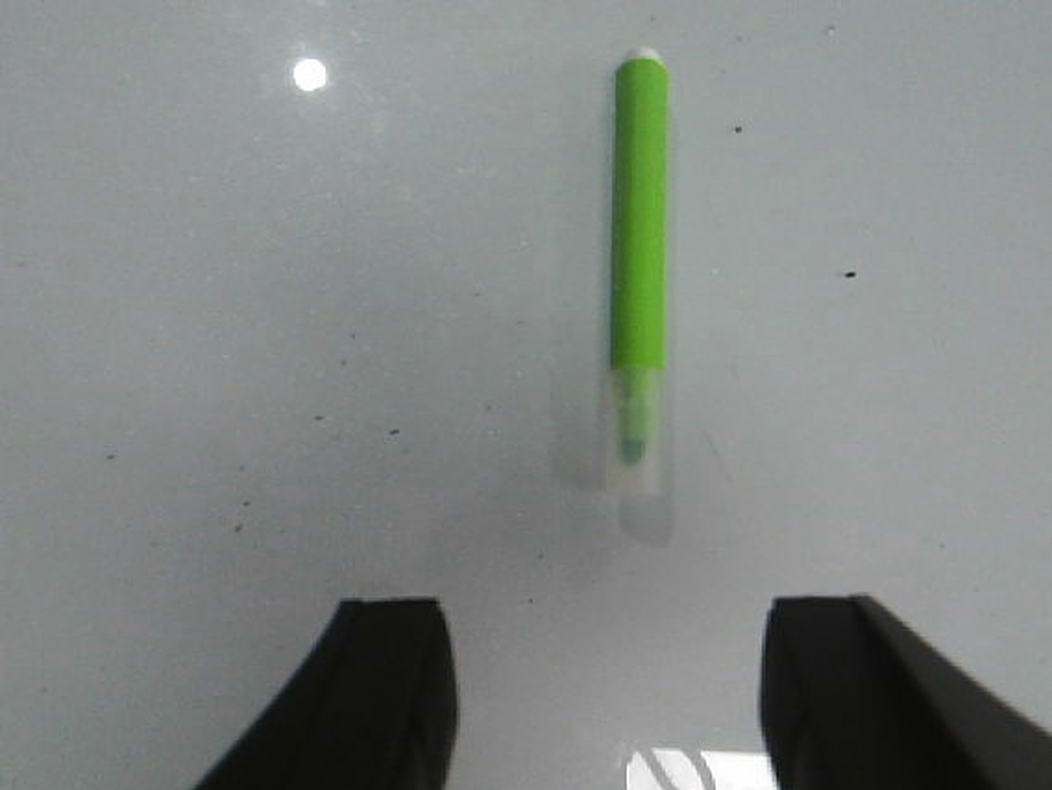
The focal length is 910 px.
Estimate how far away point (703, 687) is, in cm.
25.4
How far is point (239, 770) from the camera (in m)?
0.083
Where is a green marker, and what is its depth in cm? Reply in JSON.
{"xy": [642, 82], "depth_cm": 27.4}
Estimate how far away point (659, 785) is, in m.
0.250
